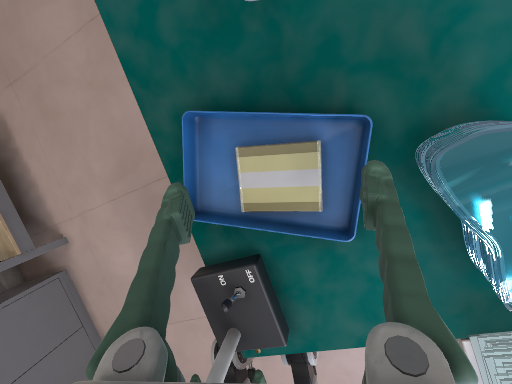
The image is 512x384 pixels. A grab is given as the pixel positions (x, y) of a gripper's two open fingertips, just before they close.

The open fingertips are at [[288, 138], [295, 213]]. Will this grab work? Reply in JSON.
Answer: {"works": true}

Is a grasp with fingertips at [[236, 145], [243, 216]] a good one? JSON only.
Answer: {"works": false, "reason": "off_balance"}

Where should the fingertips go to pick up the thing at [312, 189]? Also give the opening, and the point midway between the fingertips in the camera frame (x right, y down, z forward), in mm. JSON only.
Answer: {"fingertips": [[281, 214], [282, 139]], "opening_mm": 90, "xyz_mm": [31, -17, 279]}

